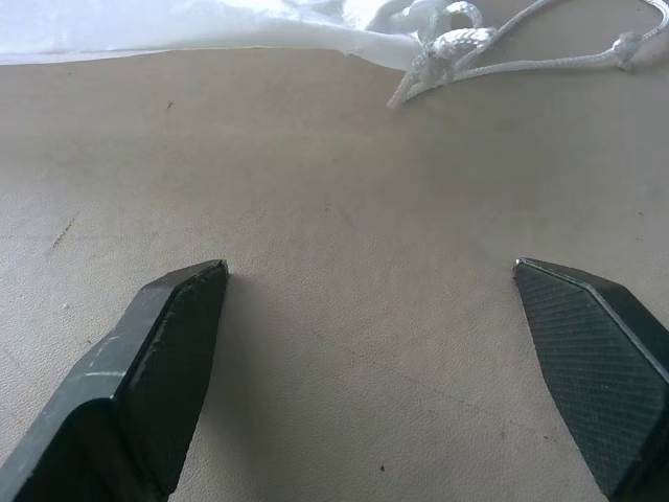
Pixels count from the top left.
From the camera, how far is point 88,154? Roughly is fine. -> 12 centimeters
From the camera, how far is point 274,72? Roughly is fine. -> 14 centimeters
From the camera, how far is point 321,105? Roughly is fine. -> 13 centimeters
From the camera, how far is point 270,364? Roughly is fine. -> 9 centimeters
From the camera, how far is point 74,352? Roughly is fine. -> 9 centimeters
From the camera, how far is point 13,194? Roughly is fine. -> 12 centimeters
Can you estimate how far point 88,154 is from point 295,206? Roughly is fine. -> 7 centimeters
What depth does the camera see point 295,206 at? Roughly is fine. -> 11 centimeters
